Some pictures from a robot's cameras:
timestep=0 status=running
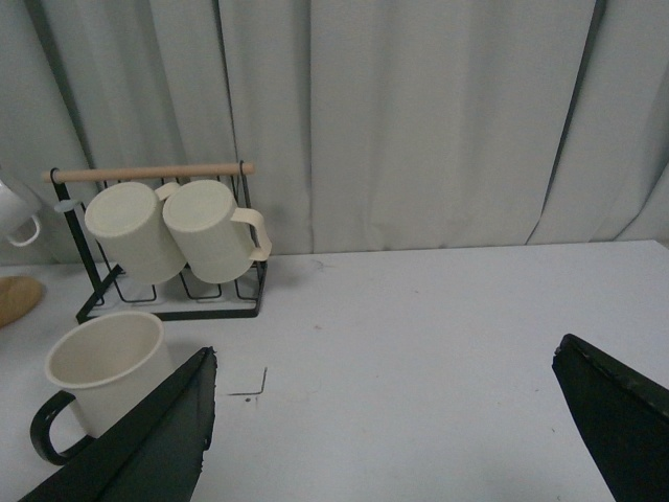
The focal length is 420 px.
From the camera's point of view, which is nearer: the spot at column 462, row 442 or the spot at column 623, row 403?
the spot at column 623, row 403
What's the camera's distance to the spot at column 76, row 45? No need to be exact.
approx. 469 millimeters
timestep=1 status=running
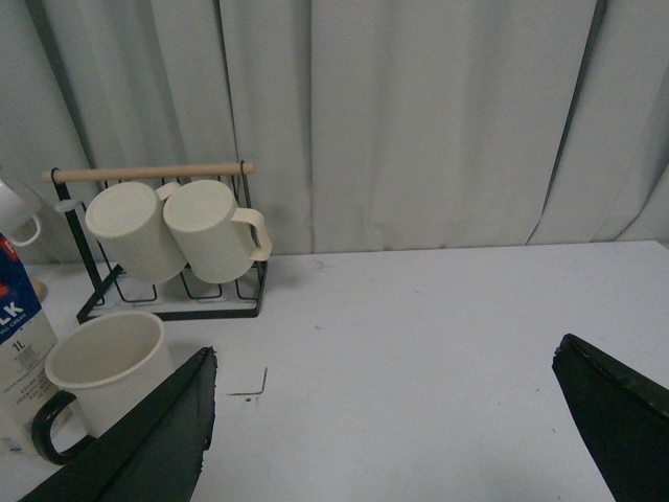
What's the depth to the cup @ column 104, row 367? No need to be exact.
approx. 400 millimeters
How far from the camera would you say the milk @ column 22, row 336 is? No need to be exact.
approx. 323 millimeters
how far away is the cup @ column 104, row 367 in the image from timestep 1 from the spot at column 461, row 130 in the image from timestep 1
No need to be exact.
approx. 488 millimeters
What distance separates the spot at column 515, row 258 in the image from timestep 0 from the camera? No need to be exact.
approx. 629 millimeters
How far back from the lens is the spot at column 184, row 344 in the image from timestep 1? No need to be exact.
approx. 486 millimeters
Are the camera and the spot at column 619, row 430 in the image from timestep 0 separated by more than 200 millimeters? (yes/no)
no
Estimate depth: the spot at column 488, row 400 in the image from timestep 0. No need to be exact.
approx. 404 millimeters
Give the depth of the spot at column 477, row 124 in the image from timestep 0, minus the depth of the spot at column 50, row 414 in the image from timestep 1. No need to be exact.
211 millimeters
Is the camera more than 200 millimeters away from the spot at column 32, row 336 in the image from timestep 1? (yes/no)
yes
